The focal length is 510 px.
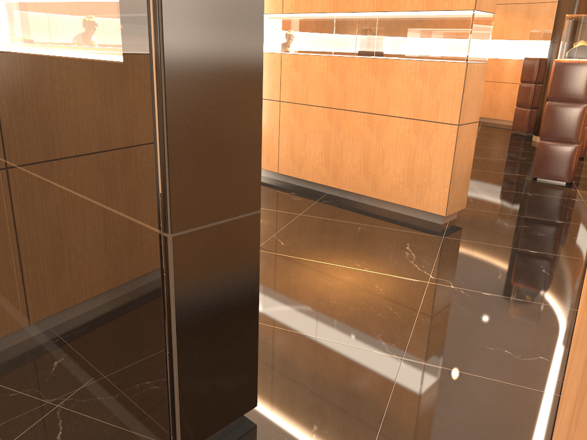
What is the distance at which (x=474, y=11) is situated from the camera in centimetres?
409

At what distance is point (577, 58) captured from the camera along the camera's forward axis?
19.8 feet

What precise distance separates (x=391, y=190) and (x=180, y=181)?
11.9ft

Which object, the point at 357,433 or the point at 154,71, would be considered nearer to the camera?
the point at 154,71

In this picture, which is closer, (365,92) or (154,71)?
(154,71)

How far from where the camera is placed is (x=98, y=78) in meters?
1.31

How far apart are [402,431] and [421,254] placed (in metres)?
2.07

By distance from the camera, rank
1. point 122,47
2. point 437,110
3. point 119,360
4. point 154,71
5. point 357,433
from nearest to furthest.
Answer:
point 122,47 → point 154,71 → point 119,360 → point 357,433 → point 437,110

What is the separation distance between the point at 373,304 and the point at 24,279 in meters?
2.31

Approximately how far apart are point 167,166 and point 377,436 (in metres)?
1.41

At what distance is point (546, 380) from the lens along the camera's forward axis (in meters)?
2.52

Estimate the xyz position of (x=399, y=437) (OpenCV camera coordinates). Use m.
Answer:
(0.44, 0.90, 2.11)

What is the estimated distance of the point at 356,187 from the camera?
5261 mm

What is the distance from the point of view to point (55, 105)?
123cm

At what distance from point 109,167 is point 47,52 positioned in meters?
0.33

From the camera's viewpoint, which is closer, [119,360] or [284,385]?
[119,360]

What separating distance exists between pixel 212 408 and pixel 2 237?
1.11m

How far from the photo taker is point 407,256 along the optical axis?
13.0 feet

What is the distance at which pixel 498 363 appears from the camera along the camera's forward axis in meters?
2.64

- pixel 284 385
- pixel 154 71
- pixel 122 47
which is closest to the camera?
pixel 122 47

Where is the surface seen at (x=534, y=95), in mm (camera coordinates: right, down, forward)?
(4781, -2473, 10083)

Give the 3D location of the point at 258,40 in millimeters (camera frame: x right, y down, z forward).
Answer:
(-115, -596, 1685)

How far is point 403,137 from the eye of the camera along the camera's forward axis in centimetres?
477
